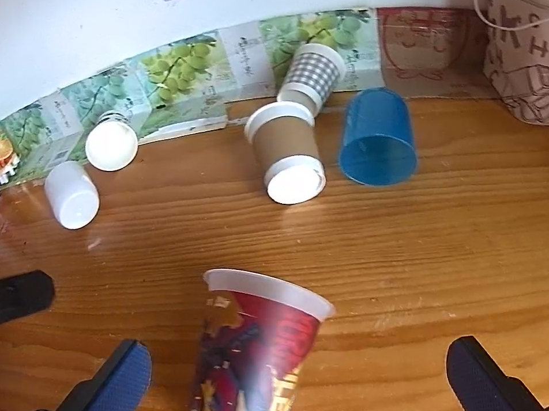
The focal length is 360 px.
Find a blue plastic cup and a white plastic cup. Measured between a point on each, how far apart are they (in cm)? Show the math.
Blue plastic cup: at (379, 152), depth ≈ 35.9 cm
White plastic cup: at (71, 193), depth ≈ 35.5 cm
Gap across the image ≈ 35.4 cm
Depth gap = 35.9 − 35.5 = 0.4 cm
Distance = √(gap across the image² + depth gap²) = √(35.4² + 0.4²) = 35.4 cm
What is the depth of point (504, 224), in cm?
28.9
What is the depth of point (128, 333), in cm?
29.2
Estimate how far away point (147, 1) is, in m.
0.378
